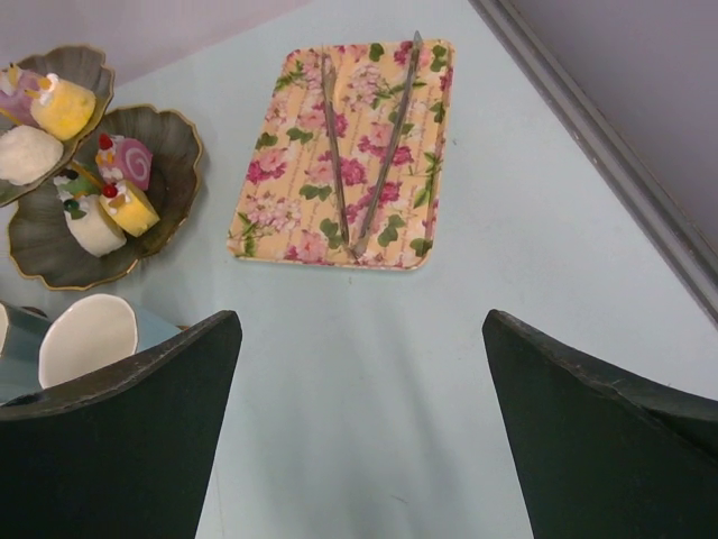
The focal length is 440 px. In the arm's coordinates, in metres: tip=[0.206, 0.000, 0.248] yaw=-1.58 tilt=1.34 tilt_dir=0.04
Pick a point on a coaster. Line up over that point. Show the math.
Coaster: at (285, 221)
Where the gripper would land: (429, 416)
Offset right in the image ~ -0.134 m
Offset up in the image ~ 0.198 m
Image right, in the arm's axes = (cos(yaw), sin(yaw)) = (cos(-1.58), sin(-1.58)) = (-0.009, -1.000)
Image up, in the arm's axes = (-sin(yaw), cos(yaw)) = (1.000, -0.009)
Move = offset right * image right + offset up * image up = -0.134 * (-0.009, -1.000) + 0.198 * (1.000, -0.009) = (0.199, 0.132) m
Goal = tip + move = (0.206, 0.000) + (0.199, 0.132) = (0.405, 0.132) m
Distance to move = sqrt(0.199**2 + 0.132**2) = 0.239 m
Lined up to begin with (within 0.02 m)? 0.239 >= 0.02, so no
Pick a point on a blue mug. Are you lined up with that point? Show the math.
Blue mug: at (103, 328)
Where the gripper would land: (429, 416)
Offset right in the image ~ -0.240 m
Offset up in the image ~ 0.061 m
Image right, in the arm's axes = (cos(yaw), sin(yaw)) = (cos(-1.58), sin(-1.58)) = (-0.009, -1.000)
Image up, in the arm's axes = (-sin(yaw), cos(yaw)) = (1.000, -0.009)
Move = offset right * image right + offset up * image up = -0.240 * (-0.009, -1.000) + 0.061 * (1.000, -0.009) = (0.063, 0.239) m
Goal = tip + move = (0.206, 0.000) + (0.063, 0.239) = (0.269, 0.239) m
Distance to move = sqrt(0.063**2 + 0.239**2) = 0.247 m
Lined up (within 0.02 m)? 0.247 >= 0.02, so no
